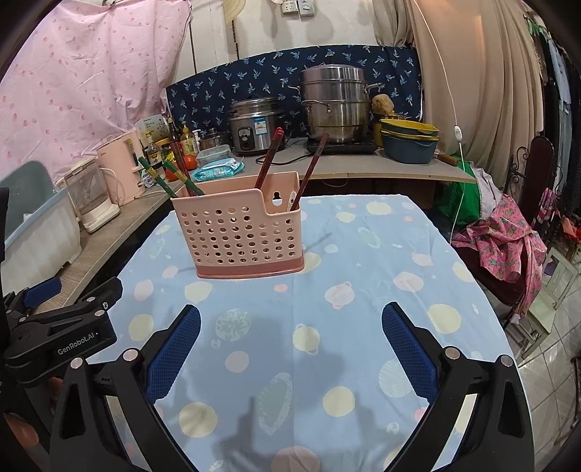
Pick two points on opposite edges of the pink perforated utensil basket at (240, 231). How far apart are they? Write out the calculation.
True span ~ 15.9 cm
Edges: (234, 177), (244, 277)
Span in pixels = sqrt((244 - 234)**2 + (277 - 177)**2) = 100 px
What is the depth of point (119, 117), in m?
0.710
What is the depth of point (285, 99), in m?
1.014
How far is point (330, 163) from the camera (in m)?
0.735
